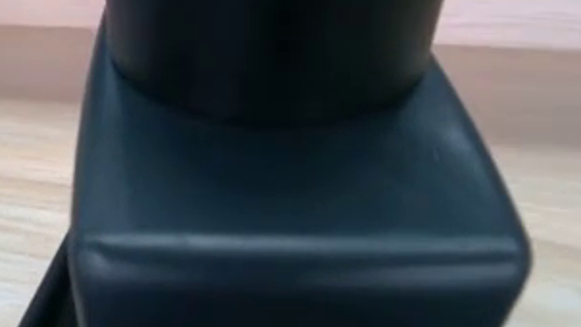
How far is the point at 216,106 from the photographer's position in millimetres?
61

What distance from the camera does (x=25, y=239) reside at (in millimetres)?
321

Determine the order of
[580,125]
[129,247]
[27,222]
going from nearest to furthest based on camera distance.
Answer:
[129,247], [27,222], [580,125]

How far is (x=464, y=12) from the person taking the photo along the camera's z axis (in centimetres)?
48.5

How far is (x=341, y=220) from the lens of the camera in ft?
0.177

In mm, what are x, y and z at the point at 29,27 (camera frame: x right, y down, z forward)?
(-233, -123, 547)

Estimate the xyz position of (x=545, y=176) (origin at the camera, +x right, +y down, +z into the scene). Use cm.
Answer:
(13.7, 0.8, 37.4)

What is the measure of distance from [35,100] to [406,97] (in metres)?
0.423

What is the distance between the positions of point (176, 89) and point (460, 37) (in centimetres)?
46.1

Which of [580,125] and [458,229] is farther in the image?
[580,125]

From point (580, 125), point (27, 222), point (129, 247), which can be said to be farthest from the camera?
point (580, 125)

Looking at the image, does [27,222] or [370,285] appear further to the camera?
[27,222]

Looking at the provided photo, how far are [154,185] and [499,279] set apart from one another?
0.030 meters

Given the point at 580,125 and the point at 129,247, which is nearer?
the point at 129,247

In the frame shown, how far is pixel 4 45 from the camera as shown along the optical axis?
0.518 m

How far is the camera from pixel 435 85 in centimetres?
7.2

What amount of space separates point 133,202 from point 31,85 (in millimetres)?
451

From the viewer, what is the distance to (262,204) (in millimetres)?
54

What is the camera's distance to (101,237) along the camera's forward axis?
0.049 m

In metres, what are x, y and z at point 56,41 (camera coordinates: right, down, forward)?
(-0.199, -0.105, 0.522)

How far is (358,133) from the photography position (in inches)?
2.49

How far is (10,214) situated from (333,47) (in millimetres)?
325
